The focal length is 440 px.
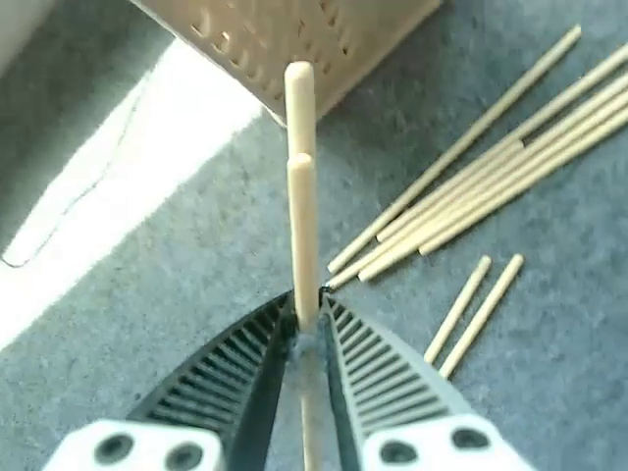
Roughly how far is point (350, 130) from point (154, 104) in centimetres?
15.4

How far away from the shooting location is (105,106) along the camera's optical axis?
34.6 centimetres

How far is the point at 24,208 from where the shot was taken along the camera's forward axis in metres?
0.364

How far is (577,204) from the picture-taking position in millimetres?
245

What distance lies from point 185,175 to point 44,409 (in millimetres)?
212

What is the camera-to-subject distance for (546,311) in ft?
0.803

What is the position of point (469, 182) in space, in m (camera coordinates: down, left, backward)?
(-0.031, -0.091, -0.258)

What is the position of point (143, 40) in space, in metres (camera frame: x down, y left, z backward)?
(-0.148, 0.129, -0.340)

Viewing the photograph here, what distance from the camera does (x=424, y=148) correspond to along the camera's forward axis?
27.1cm

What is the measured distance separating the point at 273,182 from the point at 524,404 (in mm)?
200

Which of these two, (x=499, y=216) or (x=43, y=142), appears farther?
(x=43, y=142)

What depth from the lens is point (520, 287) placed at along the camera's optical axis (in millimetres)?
250

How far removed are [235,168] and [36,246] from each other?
0.601ft

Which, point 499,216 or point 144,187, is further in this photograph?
point 144,187

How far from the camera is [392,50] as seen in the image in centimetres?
27.9

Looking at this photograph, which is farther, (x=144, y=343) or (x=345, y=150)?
(x=144, y=343)

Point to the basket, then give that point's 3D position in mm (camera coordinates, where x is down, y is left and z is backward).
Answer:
[284, 39], at (-91, 14, -208)

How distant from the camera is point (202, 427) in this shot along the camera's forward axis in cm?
8.3
